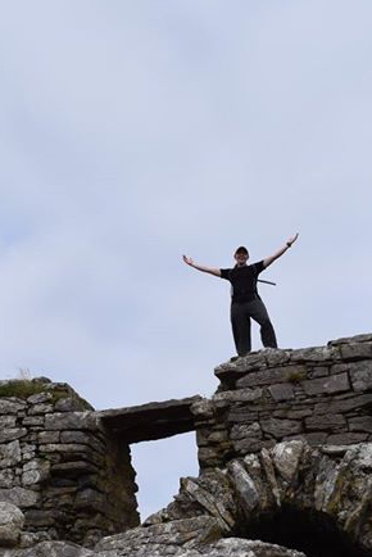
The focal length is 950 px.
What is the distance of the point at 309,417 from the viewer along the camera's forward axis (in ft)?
37.7

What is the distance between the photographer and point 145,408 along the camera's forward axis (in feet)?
41.4

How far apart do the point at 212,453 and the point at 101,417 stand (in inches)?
77.1

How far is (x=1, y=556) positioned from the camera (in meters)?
5.18

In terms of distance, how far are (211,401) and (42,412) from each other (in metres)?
2.65

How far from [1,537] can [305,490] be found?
2.79 meters

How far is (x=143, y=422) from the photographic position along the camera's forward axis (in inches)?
515

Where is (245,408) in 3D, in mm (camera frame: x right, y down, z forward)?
(743, 1622, 11696)

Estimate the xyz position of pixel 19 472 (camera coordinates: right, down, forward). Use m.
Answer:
(-2.24, 2.62, 12.65)

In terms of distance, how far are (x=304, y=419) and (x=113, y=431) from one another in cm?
315

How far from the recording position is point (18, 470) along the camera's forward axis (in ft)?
41.6

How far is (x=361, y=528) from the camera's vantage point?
670 centimetres

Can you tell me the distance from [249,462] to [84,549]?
8.52 ft

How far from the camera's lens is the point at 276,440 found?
11.3 meters

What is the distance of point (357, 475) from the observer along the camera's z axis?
22.6ft

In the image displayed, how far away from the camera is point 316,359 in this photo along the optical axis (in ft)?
38.7

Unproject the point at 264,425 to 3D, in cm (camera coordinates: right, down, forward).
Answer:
(97, 180, 1149)
